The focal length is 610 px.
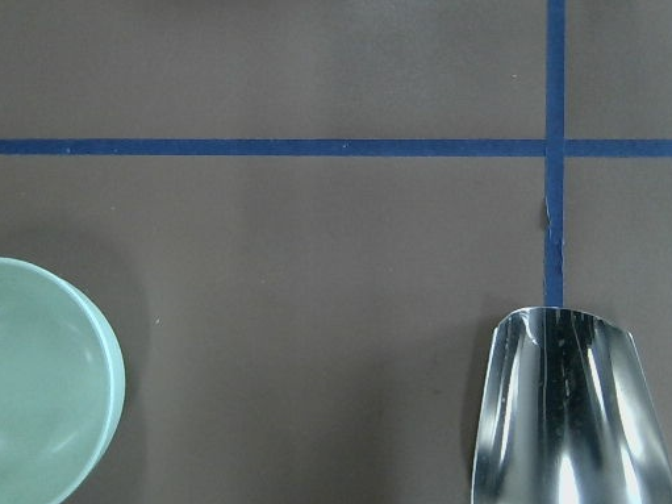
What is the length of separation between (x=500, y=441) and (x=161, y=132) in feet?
0.855

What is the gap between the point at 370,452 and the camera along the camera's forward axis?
337 mm

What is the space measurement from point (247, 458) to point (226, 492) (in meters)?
0.023

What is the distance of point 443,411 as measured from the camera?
33.5 cm

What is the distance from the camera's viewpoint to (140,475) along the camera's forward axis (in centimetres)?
35.0

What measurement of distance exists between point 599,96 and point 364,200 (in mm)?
143

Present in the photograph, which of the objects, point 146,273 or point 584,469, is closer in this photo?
point 584,469

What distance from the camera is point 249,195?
358mm

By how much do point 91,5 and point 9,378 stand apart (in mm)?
232

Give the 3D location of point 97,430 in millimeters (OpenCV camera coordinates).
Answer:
(-136, 102, 344)

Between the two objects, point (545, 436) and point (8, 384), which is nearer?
point (545, 436)

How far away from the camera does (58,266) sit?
1.206 ft

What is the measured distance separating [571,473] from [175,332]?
228mm

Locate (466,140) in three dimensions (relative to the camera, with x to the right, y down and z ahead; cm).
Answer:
(7.4, -6.4, 34.8)

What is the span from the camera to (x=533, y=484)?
1.000 ft

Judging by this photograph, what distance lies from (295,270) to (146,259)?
0.090 meters

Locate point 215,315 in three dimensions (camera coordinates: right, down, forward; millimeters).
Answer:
(-71, 37, 354)

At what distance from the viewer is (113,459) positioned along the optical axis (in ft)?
1.158

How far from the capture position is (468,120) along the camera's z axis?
1.144 feet

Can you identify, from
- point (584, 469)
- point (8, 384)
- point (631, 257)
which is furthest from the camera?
point (8, 384)

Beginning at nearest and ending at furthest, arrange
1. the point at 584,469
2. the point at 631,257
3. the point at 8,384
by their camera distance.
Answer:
the point at 584,469
the point at 631,257
the point at 8,384

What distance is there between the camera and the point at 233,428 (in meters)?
0.347

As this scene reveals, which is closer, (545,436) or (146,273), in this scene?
(545,436)
